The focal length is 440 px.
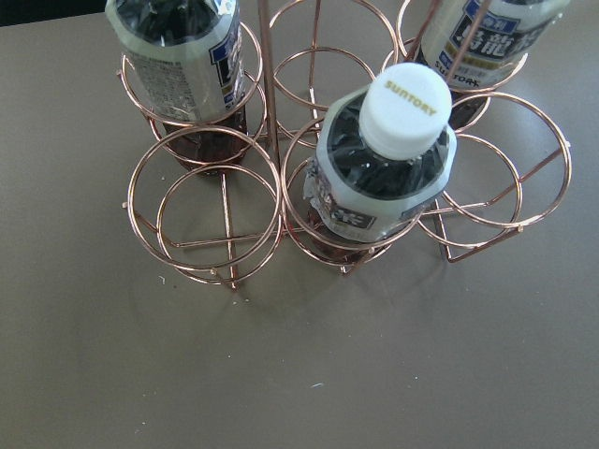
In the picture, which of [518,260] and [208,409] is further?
[518,260]

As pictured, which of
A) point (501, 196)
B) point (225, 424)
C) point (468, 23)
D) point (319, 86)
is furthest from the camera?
point (319, 86)

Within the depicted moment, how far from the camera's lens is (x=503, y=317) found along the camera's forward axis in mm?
350

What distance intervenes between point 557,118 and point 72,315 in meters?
0.451

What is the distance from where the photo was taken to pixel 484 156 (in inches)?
15.17

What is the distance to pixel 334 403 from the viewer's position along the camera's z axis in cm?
32.9

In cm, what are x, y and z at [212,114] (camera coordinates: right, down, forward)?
(-5.1, -6.6, 25.7)

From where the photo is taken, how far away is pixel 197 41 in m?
0.202

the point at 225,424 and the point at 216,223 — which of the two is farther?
the point at 216,223

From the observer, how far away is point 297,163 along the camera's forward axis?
377mm

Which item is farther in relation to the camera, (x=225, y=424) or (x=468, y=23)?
(x=225, y=424)

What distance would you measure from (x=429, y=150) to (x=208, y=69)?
11.6 cm

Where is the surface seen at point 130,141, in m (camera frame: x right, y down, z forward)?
(-0.147, -0.074, 0.378)

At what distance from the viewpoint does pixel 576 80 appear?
409mm

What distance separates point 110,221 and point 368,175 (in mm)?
258

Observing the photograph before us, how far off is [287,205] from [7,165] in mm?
273

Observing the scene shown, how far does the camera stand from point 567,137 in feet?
1.291

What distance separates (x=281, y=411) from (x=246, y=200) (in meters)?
0.169

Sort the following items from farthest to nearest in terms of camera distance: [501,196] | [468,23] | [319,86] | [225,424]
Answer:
[319,86] → [501,196] → [225,424] → [468,23]

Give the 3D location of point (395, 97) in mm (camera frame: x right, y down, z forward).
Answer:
(33, -45, 152)

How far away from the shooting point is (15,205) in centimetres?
36.0

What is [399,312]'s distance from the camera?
34.8 cm

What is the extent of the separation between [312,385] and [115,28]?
268 mm
